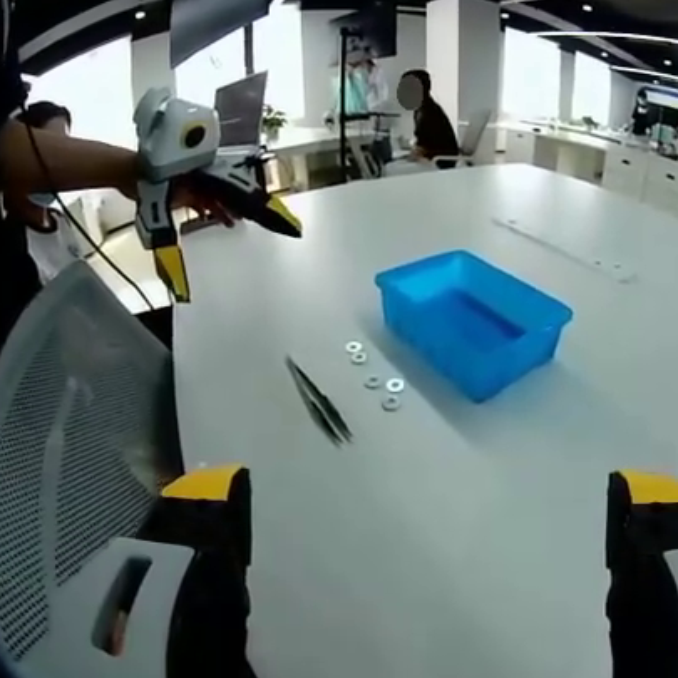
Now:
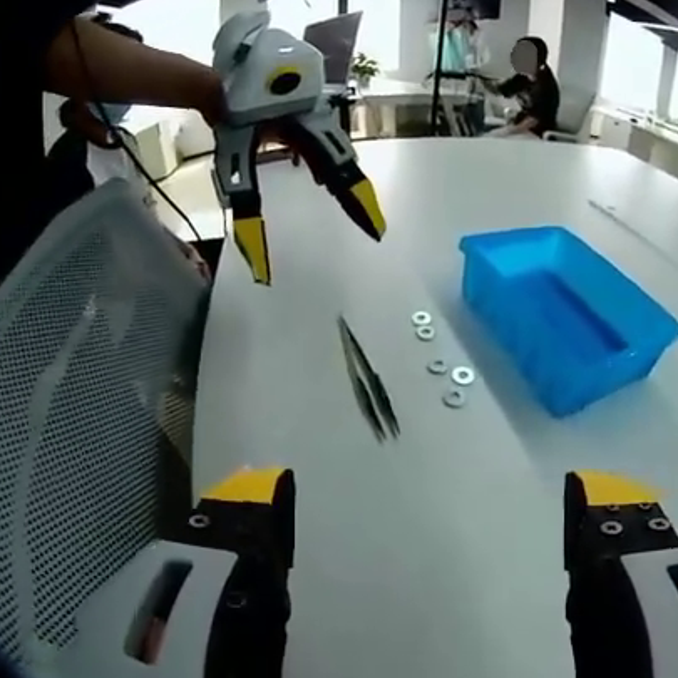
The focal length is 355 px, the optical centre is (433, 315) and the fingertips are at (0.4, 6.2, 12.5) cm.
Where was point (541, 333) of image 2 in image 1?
[453, 340]
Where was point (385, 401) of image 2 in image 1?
[336, 415]
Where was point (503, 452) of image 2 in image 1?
[439, 440]
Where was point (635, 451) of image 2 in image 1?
[553, 419]
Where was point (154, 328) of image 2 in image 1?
[130, 392]
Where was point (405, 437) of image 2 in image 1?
[358, 441]
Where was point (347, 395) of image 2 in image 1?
[304, 418]
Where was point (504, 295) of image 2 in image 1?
[419, 316]
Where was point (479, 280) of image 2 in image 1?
[396, 308]
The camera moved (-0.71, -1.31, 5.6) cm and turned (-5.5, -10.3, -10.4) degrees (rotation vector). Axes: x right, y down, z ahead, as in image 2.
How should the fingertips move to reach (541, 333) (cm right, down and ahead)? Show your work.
Same point in image 1: (453, 340)
Lens distortion: too large to triangulate
Depth: about 22.0 cm
Right of the camera: about 7.0 cm
Down from the camera: about 1.2 cm
Offset = (right, down, depth) - fingertips = (7.0, 1.2, 22.0) - (0.4, 6.2, 12.5) = (6.6, -5.0, 9.5) cm
Would closing now pinch that exact spot? no
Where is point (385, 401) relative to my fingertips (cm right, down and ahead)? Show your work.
Same point in image 1: (336, 415)
Lens distortion: too large to triangulate
Depth: about 22.9 cm
Right of the camera: about -3.1 cm
Down from the camera: about 5.7 cm
Offset = (right, down, depth) - fingertips = (-3.1, 5.7, 22.9) - (0.4, 6.2, 12.5) = (-3.5, -0.5, 10.4) cm
Would closing now pinch that exact spot? no
